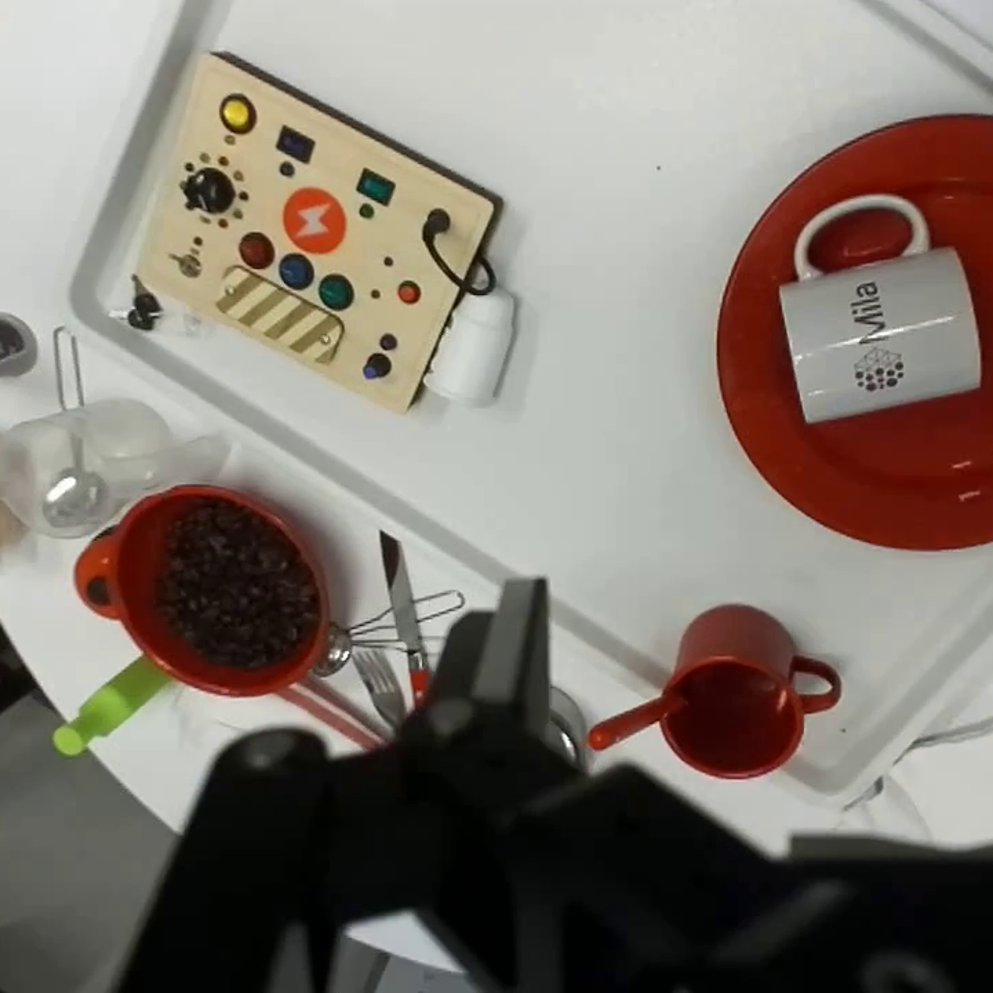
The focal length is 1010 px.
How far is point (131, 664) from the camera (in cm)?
76.6
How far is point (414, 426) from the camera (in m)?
0.68
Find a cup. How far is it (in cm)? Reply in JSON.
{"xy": [881, 319], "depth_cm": 53.7}
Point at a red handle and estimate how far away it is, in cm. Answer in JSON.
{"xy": [630, 721], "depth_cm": 59.9}
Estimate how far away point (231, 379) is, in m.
0.70
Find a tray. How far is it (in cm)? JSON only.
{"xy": [661, 105], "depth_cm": 59.5}
